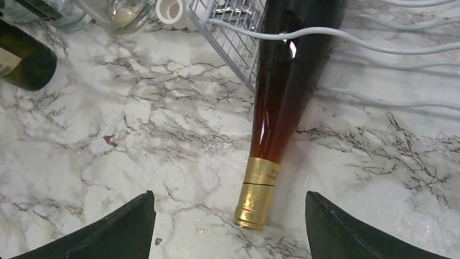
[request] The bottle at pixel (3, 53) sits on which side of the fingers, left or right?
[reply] I'm going with left.
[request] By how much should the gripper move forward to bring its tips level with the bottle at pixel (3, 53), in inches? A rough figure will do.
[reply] Estimated 11 inches.
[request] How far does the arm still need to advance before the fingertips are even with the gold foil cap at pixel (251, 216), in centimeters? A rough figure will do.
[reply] 7 centimeters in the pointing direction.
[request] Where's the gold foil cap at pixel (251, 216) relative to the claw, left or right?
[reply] Confirmed: right.
